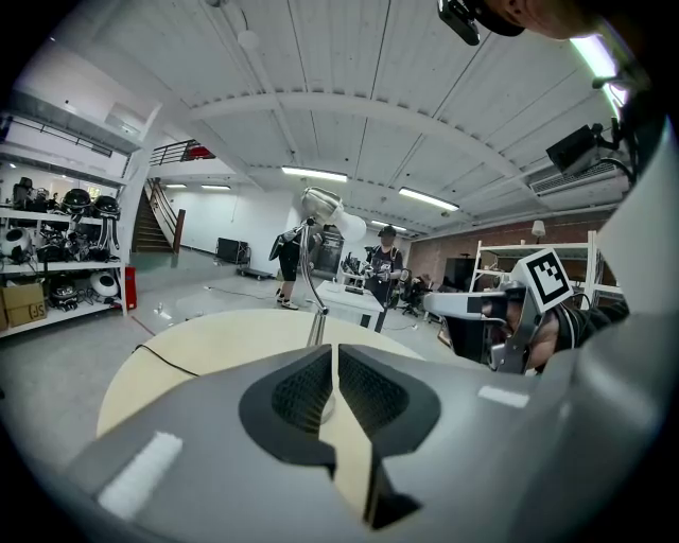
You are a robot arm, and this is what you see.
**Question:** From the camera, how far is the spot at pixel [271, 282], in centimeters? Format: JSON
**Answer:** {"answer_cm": 439.7}

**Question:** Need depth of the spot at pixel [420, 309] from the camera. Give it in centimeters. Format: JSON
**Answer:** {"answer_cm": 426.5}

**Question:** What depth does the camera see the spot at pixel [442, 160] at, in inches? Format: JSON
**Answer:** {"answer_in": 77.1}

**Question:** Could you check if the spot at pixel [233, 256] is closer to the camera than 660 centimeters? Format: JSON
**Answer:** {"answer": true}

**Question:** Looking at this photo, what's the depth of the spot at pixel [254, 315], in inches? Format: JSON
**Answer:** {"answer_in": 27.4}

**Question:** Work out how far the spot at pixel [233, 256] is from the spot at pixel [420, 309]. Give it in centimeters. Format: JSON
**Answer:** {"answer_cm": 567.2}

